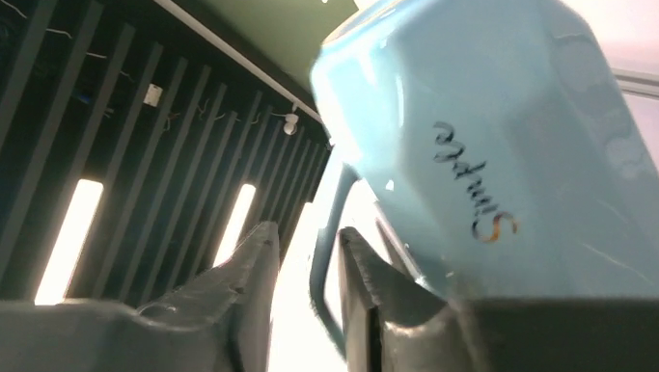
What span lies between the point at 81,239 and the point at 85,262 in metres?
0.180

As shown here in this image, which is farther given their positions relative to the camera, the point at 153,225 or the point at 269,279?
the point at 153,225

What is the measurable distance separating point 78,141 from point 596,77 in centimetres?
183.1

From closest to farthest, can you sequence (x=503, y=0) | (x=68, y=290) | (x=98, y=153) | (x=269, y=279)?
(x=503, y=0)
(x=269, y=279)
(x=98, y=153)
(x=68, y=290)

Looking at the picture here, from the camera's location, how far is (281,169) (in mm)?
2876

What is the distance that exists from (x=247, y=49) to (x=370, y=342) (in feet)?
6.915

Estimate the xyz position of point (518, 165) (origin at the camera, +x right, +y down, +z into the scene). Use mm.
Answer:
(44, -5, 99)

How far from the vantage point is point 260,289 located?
0.109 metres

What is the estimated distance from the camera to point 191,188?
7.416 feet

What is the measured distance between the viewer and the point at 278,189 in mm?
2944

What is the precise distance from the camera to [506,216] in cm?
10.1

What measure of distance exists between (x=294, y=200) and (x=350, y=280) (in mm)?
3082

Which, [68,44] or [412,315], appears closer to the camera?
[412,315]

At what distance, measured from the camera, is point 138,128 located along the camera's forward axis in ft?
6.000

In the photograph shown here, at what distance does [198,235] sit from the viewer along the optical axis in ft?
8.042

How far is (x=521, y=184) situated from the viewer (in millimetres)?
99

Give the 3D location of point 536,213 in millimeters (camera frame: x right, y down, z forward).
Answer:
(49, 7, 101)

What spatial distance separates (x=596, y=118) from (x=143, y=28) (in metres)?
1.861

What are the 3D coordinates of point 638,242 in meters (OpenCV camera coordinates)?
(0.078, 0.014, 0.107)

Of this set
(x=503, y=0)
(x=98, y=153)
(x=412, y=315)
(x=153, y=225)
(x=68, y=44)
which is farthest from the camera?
(x=153, y=225)

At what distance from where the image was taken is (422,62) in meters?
0.096

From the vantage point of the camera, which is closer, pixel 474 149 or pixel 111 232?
pixel 474 149

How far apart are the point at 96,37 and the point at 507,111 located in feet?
5.872
